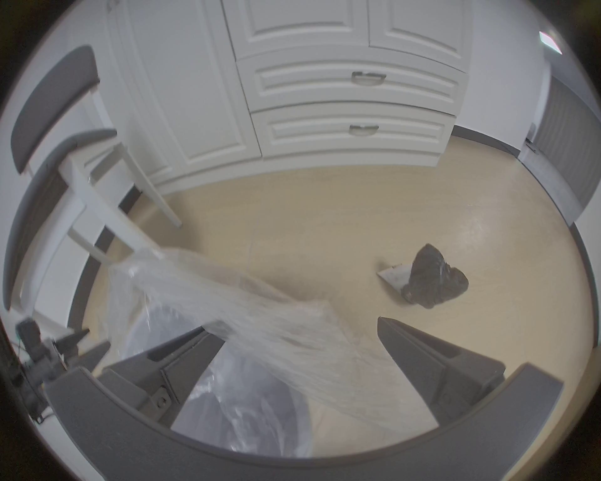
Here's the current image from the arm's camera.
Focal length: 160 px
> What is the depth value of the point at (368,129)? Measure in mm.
500 millimeters
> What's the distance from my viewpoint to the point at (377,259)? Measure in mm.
396 millimeters
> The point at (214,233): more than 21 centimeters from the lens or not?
yes
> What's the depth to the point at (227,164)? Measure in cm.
63.9 centimeters
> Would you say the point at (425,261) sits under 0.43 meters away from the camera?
yes
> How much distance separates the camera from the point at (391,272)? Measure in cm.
34.3 centimeters
